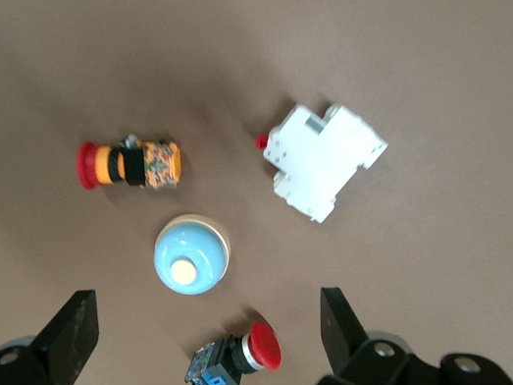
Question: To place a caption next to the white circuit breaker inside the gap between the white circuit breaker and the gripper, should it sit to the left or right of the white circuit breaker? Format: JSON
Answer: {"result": "left"}

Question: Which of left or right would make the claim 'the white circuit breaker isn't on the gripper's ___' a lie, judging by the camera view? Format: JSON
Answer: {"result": "right"}

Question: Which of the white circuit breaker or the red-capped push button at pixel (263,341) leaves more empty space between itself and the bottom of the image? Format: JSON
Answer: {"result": "the white circuit breaker"}

